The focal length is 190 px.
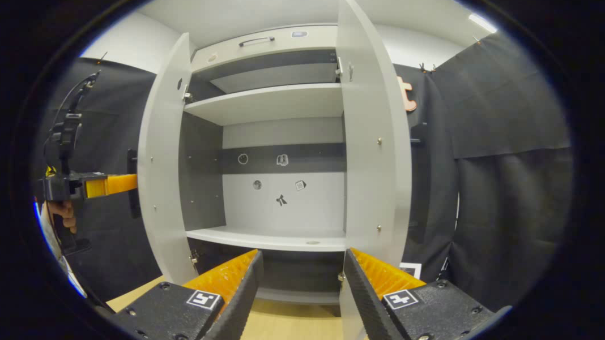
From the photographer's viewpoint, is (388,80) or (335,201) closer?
(388,80)

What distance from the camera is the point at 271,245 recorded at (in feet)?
1.397

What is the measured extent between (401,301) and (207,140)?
0.720 meters

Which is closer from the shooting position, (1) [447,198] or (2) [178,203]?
(2) [178,203]

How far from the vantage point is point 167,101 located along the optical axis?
362mm

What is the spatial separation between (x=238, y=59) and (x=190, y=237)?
648mm

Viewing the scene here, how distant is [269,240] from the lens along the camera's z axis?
0.473m

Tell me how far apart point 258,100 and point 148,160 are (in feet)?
1.153

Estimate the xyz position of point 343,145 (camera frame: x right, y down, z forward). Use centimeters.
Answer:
(15.8, -11.2, 69.0)

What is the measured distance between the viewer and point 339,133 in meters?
0.690

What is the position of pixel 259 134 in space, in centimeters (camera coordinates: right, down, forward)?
(-17.9, -17.1, 73.2)

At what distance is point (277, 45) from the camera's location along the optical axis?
417 millimetres

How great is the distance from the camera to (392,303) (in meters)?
0.056

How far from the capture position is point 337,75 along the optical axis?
1.394 ft

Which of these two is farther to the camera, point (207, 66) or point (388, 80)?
point (207, 66)

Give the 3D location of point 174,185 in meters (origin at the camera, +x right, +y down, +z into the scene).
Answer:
(-0.366, 0.043, 0.423)

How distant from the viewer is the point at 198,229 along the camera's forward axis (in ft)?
1.695

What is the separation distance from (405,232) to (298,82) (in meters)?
0.702

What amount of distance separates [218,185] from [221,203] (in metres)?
0.091

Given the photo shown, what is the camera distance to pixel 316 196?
0.696m

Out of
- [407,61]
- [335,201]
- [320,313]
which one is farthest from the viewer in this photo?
[407,61]

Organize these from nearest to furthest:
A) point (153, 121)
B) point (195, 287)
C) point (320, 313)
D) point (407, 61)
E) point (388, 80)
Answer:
1. point (195, 287)
2. point (388, 80)
3. point (153, 121)
4. point (320, 313)
5. point (407, 61)

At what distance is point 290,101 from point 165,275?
0.663 metres
